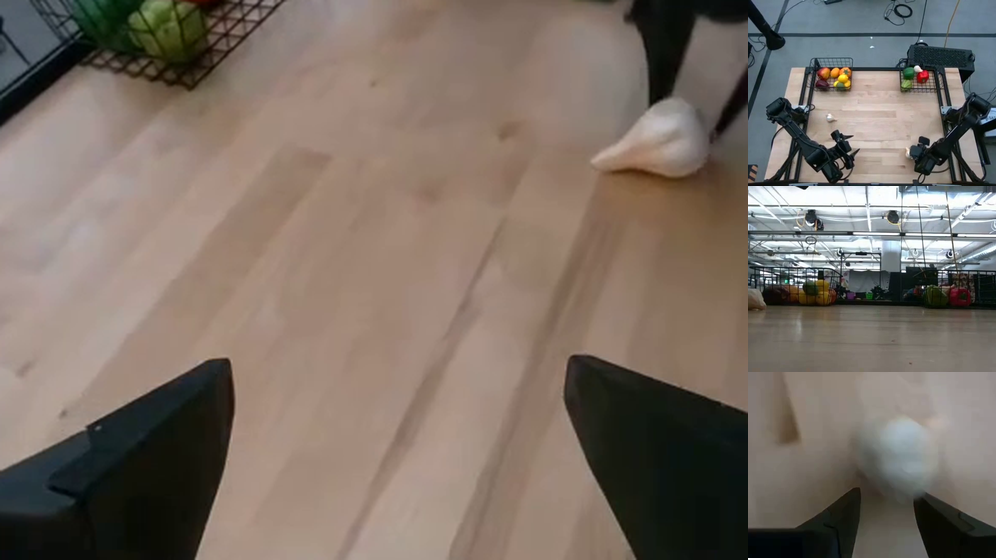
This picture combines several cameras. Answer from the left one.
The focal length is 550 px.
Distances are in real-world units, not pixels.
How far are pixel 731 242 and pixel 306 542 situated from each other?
0.30 meters

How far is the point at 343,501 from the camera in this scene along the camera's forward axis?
27.2 cm

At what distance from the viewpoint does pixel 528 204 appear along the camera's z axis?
37.5cm

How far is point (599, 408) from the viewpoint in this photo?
95 mm

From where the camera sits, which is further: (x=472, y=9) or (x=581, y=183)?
(x=472, y=9)

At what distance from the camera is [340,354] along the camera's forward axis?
0.32m

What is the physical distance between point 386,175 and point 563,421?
0.22m

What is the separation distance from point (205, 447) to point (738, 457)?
7.5cm

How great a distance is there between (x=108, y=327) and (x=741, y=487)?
0.36 metres

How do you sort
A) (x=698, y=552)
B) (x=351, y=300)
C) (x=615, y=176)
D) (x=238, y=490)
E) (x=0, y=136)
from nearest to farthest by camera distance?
(x=698, y=552)
(x=238, y=490)
(x=351, y=300)
(x=615, y=176)
(x=0, y=136)

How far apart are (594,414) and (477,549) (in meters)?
0.18

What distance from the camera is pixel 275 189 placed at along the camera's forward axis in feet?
1.36

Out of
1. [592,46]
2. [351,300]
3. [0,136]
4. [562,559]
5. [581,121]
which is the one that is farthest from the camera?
[0,136]

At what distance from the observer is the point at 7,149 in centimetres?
49.6

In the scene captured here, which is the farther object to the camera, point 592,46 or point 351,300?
point 592,46

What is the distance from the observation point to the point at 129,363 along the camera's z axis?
0.34m

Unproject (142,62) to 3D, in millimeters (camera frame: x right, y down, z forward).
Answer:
(-238, -225, 556)

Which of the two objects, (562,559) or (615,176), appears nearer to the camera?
(562,559)

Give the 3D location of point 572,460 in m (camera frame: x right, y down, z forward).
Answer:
(0.097, 0.089, 0.271)

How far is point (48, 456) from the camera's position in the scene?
6.5cm

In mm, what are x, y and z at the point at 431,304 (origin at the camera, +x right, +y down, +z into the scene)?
(35, 15, 337)

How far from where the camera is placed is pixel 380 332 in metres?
0.33

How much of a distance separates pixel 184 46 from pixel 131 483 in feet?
1.72
